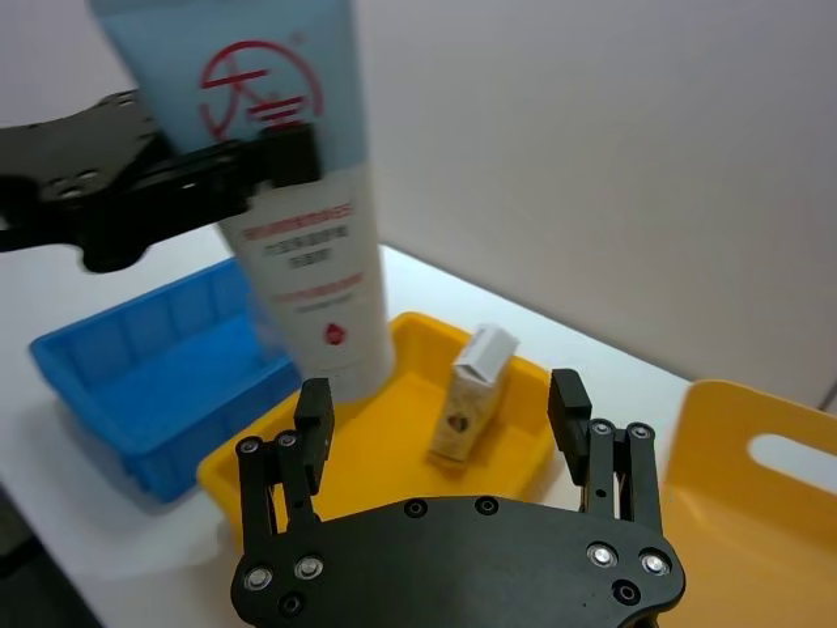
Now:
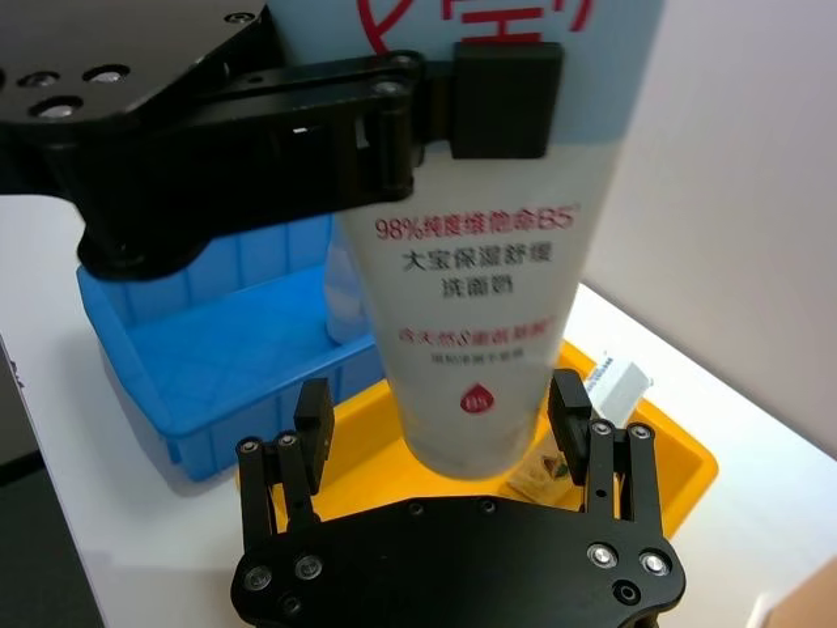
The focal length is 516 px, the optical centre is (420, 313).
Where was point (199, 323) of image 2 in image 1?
[145, 376]
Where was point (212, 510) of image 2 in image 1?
[184, 521]
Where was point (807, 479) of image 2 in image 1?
[667, 399]
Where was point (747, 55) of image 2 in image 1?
[544, 86]
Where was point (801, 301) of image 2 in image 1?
[632, 262]
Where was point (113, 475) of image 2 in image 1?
[90, 512]
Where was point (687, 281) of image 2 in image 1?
[552, 265]
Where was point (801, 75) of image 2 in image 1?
[582, 95]
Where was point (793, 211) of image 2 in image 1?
[607, 194]
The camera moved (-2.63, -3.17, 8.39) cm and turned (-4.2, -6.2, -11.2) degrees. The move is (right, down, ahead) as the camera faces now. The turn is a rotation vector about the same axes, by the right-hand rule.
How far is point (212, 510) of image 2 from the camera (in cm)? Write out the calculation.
Match in image 1: (184, 521)
Lens distortion: small
Without the rotation = (184, 521) rotated by (4.2, 6.2, 11.2) degrees = (223, 430)
Parallax in y = 430 - 510 = -80 px
Pixels from centre = 430 - 313 = 117 px
Depth = (focal length * move down - pixels from centre * move ahead) / parallax = (516 * (-3.17) - 117 * 8.39) / (-80) = (-1635.72 - 981.63) / (-80) = -2617.35 / (-80) = 32.7 cm
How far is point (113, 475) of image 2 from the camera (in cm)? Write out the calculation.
Match in image 1: (90, 512)
Lens distortion: small
Without the rotation = (90, 512) rotated by (4.2, 6.2, 11.2) degrees = (144, 403)
Parallax in y = 403 - 475 = -72 px
Pixels from centre = 403 - 313 = 90 px
Depth = (focal length * move down - pixels from centre * move ahead) / parallax = (516 * (-3.17) - 90 * 8.39) / (-72) = (-1635.72 - 755.1) / (-72) = -2390.82 / (-72) = 33.2 cm
